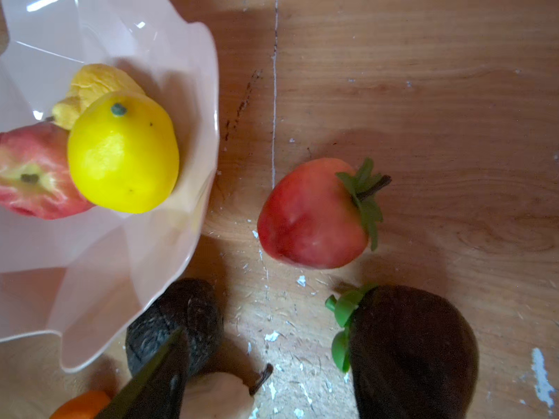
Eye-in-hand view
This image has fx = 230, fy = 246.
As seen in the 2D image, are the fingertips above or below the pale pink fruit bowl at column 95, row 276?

below

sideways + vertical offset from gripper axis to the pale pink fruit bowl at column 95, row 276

left: 0.141 meters, down: 0.044 meters

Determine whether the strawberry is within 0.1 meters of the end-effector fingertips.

yes

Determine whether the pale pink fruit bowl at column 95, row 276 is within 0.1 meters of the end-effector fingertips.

no

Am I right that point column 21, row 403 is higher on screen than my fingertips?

no

